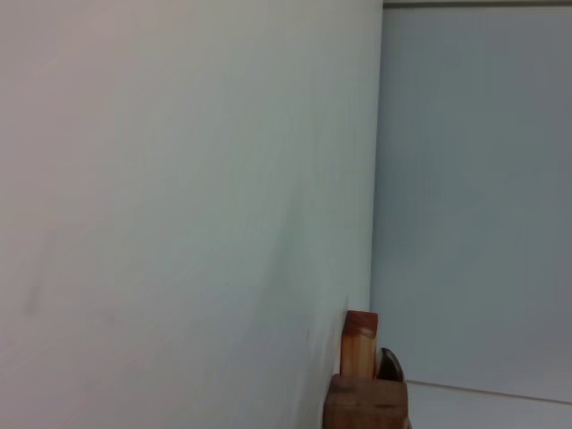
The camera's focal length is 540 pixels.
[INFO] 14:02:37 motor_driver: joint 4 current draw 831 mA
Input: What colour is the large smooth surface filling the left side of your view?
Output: White or pale grey
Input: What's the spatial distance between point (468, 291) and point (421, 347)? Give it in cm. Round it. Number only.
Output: 8
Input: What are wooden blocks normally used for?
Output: Wooden blocks are normally used for stacking and building things in play.
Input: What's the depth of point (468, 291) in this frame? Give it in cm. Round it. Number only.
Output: 51
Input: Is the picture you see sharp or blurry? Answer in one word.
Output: Blurry
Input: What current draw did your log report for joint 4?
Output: 831 mA
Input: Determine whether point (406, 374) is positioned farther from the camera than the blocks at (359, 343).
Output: yes
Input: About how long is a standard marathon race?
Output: A standard marathon is about 42.2 kilometres long.
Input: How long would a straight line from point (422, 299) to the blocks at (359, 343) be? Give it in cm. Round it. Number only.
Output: 29
